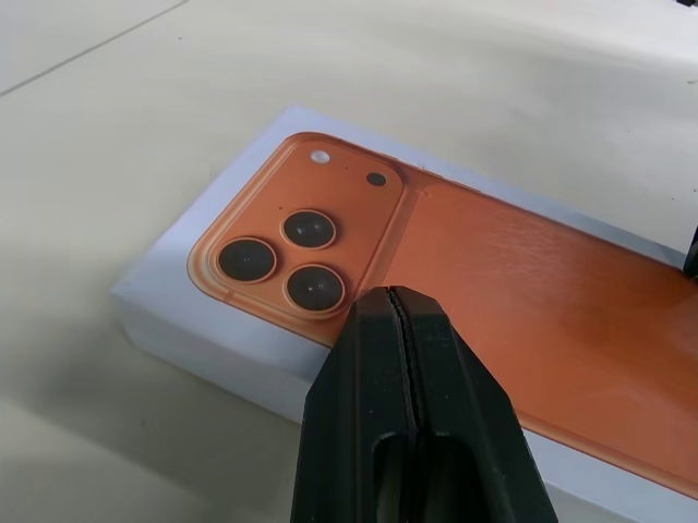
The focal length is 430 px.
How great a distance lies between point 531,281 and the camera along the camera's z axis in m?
0.116

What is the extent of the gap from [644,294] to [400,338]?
3.55 inches

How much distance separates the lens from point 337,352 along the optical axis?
7.4cm

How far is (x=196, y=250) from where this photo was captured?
4.15 inches

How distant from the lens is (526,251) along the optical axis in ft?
0.403

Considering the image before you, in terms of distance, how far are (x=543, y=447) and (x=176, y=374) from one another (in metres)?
0.091

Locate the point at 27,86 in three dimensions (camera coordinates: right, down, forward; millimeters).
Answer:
(-142, -78, 187)

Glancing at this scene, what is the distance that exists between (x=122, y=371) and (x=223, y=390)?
0.027 m

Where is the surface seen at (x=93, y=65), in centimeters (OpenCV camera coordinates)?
(-12.4, -9.6, 20.6)

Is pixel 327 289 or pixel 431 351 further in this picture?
pixel 327 289

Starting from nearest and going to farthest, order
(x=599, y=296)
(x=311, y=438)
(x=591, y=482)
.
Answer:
1. (x=311, y=438)
2. (x=591, y=482)
3. (x=599, y=296)

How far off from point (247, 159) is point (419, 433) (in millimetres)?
98

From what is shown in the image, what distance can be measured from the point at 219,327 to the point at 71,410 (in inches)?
1.86

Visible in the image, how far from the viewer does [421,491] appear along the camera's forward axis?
6.1 cm

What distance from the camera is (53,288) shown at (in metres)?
0.125

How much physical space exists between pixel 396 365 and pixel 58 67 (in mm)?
226

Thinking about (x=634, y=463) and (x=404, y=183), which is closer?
(x=634, y=463)

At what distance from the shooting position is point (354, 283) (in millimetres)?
105

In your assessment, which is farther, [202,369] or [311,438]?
[202,369]

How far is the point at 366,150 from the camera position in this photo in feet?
0.457

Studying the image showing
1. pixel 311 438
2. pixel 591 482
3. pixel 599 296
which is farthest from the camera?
pixel 599 296

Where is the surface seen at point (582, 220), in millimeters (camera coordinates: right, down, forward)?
(75, -14, 136)

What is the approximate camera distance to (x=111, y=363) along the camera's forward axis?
0.113 metres
